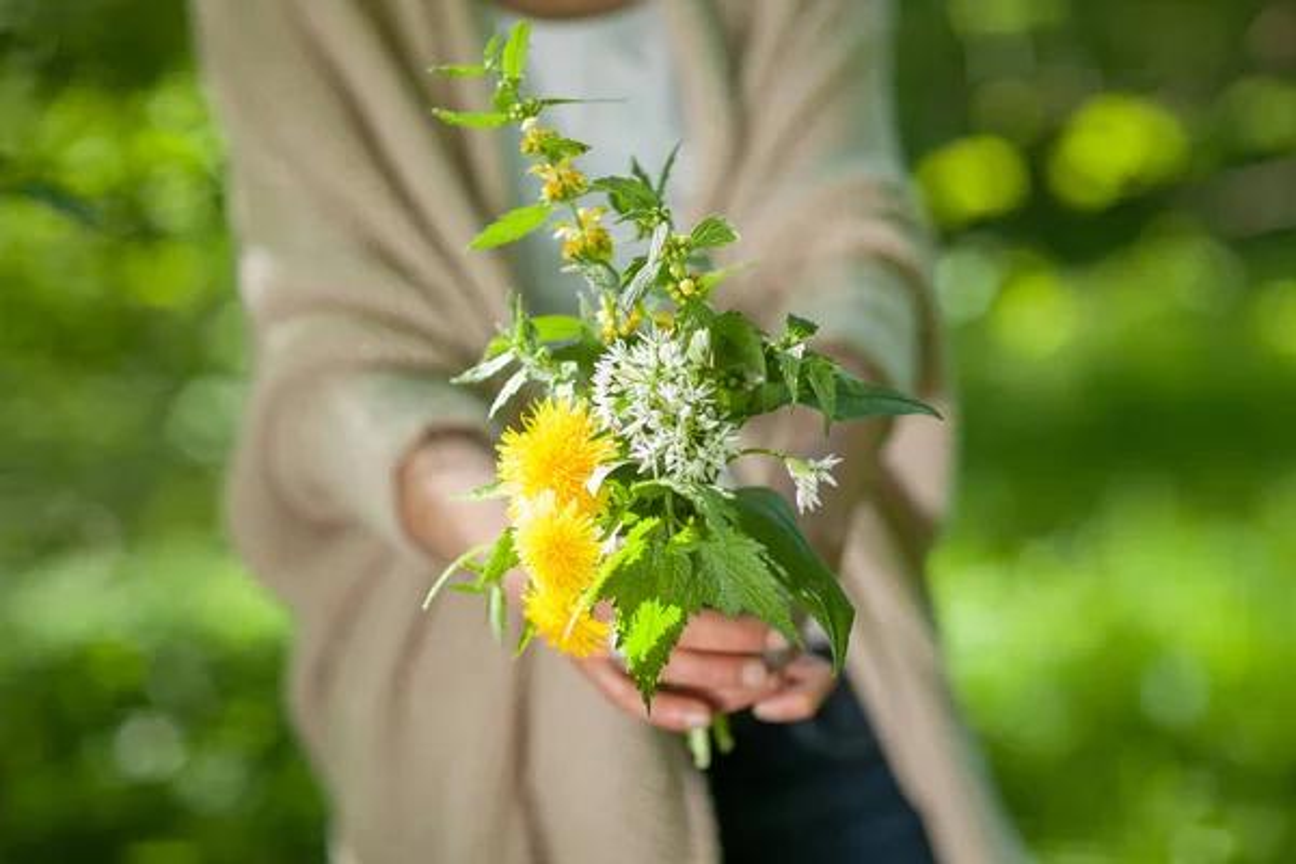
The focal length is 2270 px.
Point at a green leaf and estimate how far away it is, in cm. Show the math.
Pixel: (798, 564)
Edge pixels: (746, 487), (845, 657)
Span in the image = √((845 − 746)² + (657 − 487)²) = 197 px
True span ≈ 8.1 cm
Distance = focal length × true span / span in the image = 2270 × 8.1 / 197 = 93.3 cm
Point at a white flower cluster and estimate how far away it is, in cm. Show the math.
Pixel: (666, 407)
Edge pixels: (621, 340), (713, 482)
Span in the image = √((713 − 621)² + (482 − 340)²) = 169 px
True span ≈ 6.8 cm
Distance = focal length × true span / span in the image = 2270 × 6.8 / 169 = 91.3 cm
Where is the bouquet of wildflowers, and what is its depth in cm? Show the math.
Pixel: (642, 426)
Edge pixels: (525, 24), (726, 737)
Span in the image = √((726 − 525)² + (737 − 24)²) = 741 px
True span ≈ 29.8 cm
Distance = focal length × true span / span in the image = 2270 × 29.8 / 741 = 91.3 cm
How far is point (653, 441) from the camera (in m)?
0.90
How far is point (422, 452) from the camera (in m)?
1.12
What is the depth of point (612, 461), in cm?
90.8
